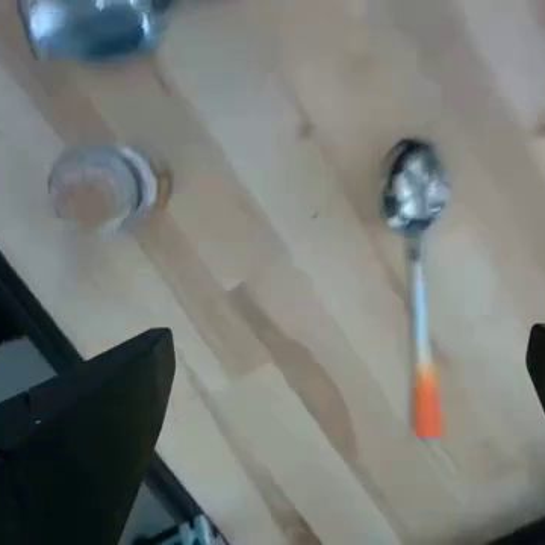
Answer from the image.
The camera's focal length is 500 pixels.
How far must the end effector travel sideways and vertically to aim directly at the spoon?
right: 4.2 cm, up: 0.3 cm
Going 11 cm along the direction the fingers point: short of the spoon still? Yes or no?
yes
